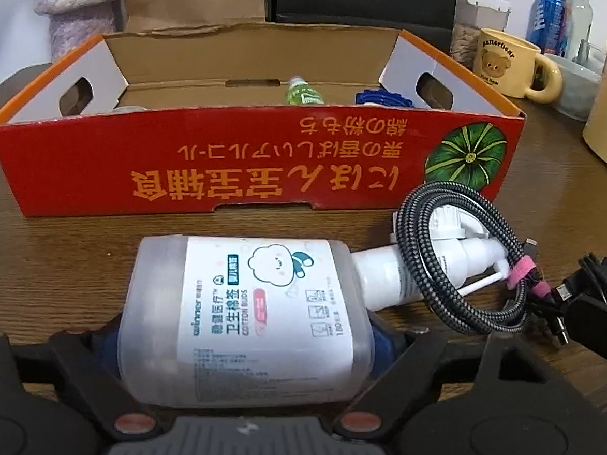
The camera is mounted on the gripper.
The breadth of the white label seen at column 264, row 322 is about 5cm.
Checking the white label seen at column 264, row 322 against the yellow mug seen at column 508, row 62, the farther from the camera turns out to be the yellow mug.
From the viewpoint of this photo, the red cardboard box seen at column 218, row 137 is 19cm away.
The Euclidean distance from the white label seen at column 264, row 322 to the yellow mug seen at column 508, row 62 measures 49cm.
